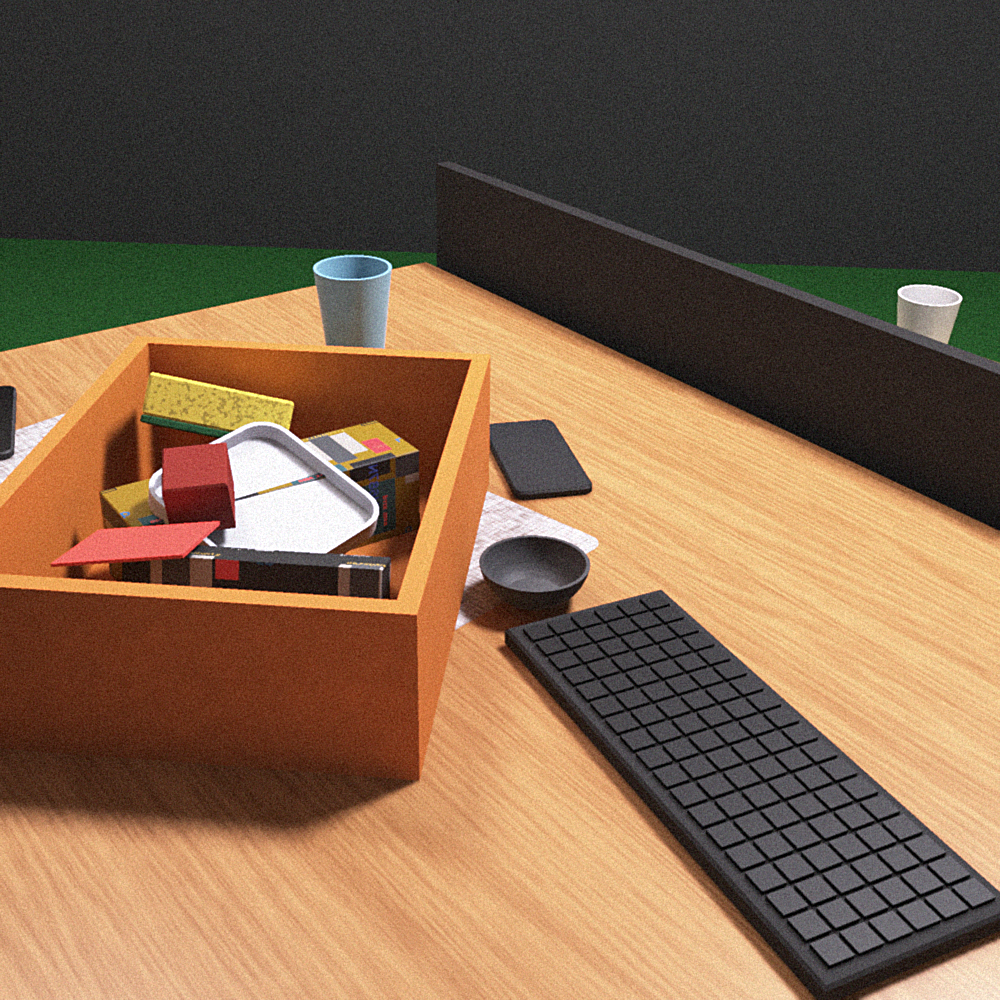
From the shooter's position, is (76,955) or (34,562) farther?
(34,562)

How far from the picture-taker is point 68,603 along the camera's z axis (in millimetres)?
799

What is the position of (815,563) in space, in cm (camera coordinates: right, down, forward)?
(24.8, 5.0, 107.4)

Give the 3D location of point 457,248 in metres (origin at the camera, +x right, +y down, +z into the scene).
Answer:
(-0.053, -0.313, 1.700)

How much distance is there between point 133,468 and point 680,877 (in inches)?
23.22

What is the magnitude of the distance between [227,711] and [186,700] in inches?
1.00

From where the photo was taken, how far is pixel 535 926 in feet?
2.40

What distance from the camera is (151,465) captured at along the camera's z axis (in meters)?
1.17

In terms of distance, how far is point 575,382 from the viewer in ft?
4.55

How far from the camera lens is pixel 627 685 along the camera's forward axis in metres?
0.90

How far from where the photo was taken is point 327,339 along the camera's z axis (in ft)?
4.51

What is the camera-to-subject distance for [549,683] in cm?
90.9

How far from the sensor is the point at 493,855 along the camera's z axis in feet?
2.55

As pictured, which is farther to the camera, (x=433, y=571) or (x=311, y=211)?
(x=311, y=211)

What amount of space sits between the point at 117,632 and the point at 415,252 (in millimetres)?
3984

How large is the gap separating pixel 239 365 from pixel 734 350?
1.633ft

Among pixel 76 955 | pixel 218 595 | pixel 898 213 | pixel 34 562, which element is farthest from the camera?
pixel 898 213
